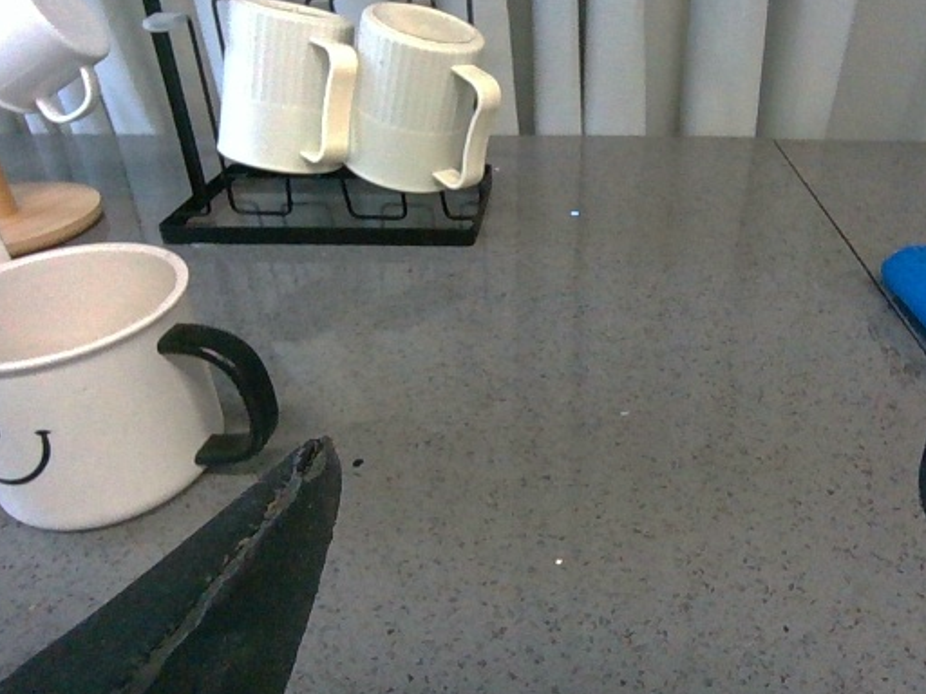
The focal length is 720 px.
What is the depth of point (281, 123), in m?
0.45
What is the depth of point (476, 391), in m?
0.37
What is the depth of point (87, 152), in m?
0.68
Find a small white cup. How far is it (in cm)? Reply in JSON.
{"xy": [290, 56], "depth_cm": 43.2}
